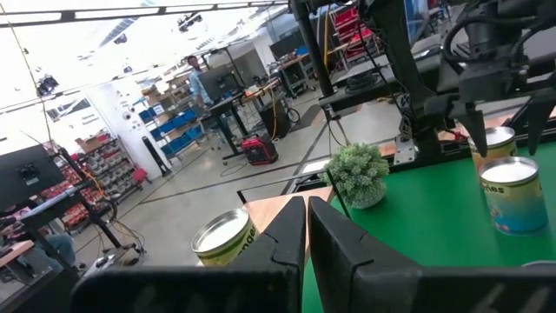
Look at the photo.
Q: camera to the surface at (209, 202) distance pls
(in m)
A: 3.66 m
Q: what's the real distance the surface at (114, 216) to the surface at (82, 264)
(in m)
A: 0.78 m
Q: Tell which is farther away: the surface at (272, 191) or the surface at (6, 105).
A: The surface at (6, 105)
Q: For my depth test, please say which of the surface at (114, 216) and the surface at (91, 150) is the farther object.
A: The surface at (91, 150)
Q: What's the range from the camera to the surface at (82, 264) in m?
A: 3.36 m
Q: How far away does the surface at (502, 196) sit from the point where this was shot in m?
A: 0.40 m
